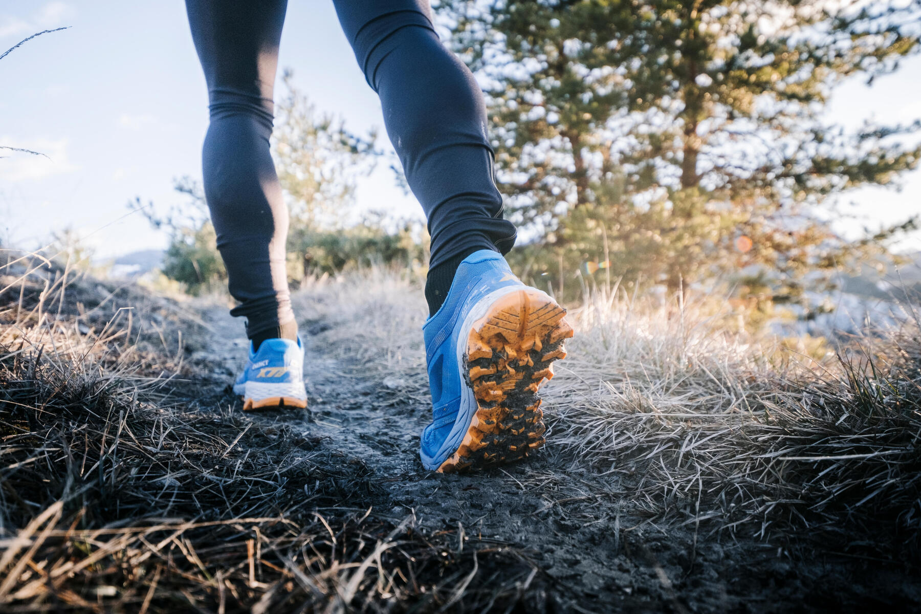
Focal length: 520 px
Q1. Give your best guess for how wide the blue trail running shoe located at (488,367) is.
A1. Probably around 11.3 centimeters.

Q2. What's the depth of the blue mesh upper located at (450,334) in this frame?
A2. 49.3 centimeters or so.

